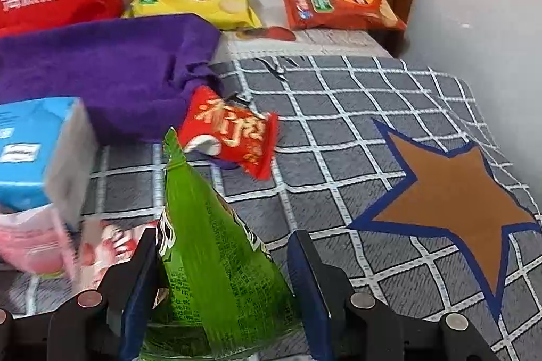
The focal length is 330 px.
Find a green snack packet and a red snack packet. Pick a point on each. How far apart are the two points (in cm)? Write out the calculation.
Green snack packet: pixel (208, 259), depth ≈ 9.2 cm
Red snack packet: pixel (230, 133), depth ≈ 21.9 cm
Gap across the image ≈ 4.5 cm
Depth gap = 21.9 - 9.2 = 12.7 cm
Distance = √(gap across the image² + depth gap²) = √(4.5² + 12.7²) = 13.5 cm
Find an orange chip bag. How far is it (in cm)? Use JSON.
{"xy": [338, 1], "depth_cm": 44.1}
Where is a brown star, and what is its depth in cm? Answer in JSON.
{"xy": [448, 200], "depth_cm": 20.7}
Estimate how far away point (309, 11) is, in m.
0.435
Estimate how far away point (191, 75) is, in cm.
26.3
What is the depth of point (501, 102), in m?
0.309
